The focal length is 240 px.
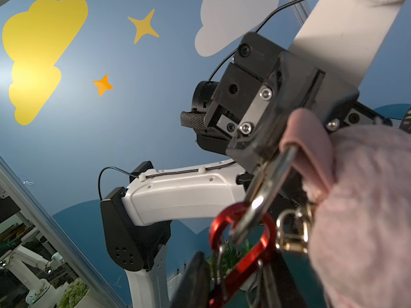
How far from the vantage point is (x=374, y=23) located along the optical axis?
0.118 meters

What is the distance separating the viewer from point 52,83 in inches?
30.23

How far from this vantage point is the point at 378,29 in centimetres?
11.8

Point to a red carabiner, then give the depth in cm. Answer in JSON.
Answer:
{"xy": [269, 237], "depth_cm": 8.3}

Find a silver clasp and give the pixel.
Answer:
(270,180)

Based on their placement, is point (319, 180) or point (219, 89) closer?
point (319, 180)

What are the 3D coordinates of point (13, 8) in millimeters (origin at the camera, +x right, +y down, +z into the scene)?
(-567, -405, 719)

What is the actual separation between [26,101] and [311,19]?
0.892 meters

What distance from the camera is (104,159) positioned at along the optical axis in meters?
0.825

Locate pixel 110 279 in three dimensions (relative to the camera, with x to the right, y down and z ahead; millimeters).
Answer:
(-326, 404, 915)

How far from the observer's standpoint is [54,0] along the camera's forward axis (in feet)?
2.355

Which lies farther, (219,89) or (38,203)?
(38,203)

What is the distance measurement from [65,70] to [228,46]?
520 millimetres

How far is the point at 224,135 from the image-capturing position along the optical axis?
202mm

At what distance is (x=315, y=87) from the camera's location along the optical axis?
12.1cm

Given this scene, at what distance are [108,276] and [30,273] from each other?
0.741 metres

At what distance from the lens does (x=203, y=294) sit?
7.4 cm

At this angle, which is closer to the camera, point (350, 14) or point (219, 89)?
point (350, 14)

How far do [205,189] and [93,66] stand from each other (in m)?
0.661
